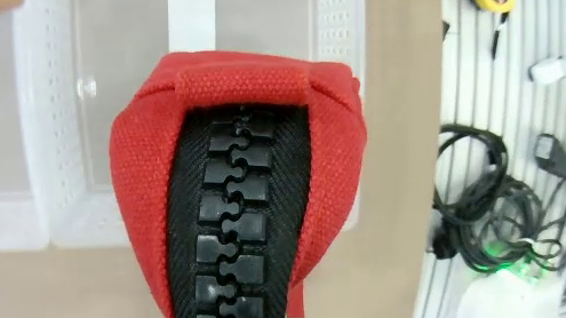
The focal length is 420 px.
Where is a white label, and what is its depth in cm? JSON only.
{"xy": [191, 12], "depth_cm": 29.6}
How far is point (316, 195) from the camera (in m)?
0.082
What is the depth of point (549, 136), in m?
0.469
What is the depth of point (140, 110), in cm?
9.0
